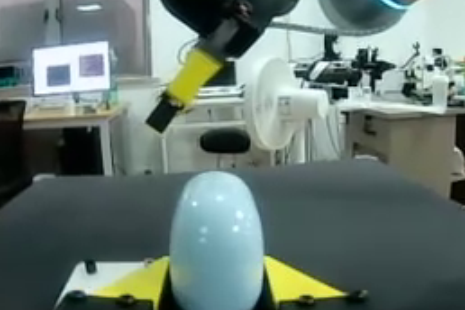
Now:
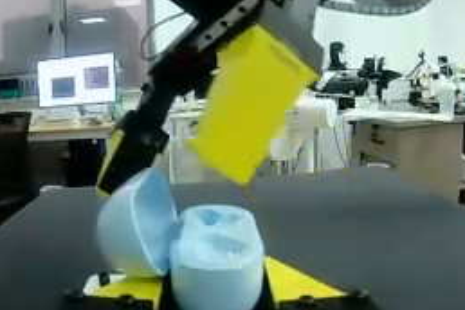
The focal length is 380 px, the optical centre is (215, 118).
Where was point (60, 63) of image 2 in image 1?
[55, 51]
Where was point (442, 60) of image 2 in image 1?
[437, 52]
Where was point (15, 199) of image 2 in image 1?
[9, 187]
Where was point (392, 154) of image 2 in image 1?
[384, 144]
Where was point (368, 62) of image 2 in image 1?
[362, 52]
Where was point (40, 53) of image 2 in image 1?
[36, 40]
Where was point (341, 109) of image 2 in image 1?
[334, 99]
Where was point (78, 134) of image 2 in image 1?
[72, 122]
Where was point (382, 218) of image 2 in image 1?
[366, 211]
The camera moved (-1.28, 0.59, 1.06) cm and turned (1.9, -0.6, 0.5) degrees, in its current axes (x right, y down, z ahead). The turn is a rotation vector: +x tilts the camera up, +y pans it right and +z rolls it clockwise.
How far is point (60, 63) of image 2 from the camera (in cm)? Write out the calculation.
In image 1: (55, 51)
Lens distortion: too large to triangulate
Depth by eye ≈ 231.8 cm
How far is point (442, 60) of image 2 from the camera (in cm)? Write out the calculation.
In image 1: (437, 52)
Lens distortion: too large to triangulate
Depth by eye ≈ 216.0 cm
